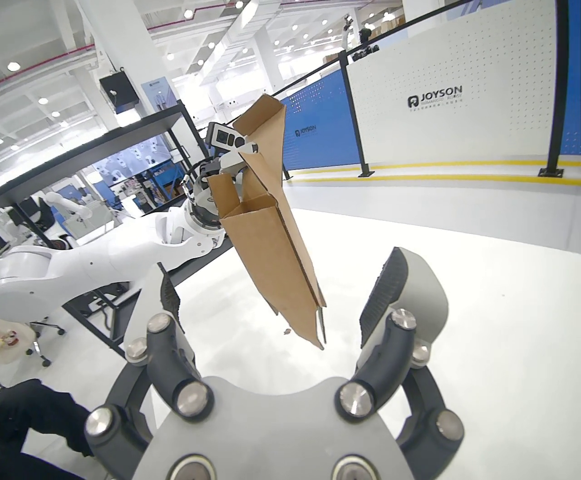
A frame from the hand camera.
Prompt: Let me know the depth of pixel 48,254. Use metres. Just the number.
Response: 0.367

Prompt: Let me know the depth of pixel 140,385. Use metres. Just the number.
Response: 0.074

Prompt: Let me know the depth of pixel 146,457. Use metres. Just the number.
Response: 0.048

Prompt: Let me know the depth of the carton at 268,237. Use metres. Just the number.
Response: 0.180

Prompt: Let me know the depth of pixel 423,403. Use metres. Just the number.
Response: 0.070

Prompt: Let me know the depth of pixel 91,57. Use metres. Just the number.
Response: 3.457

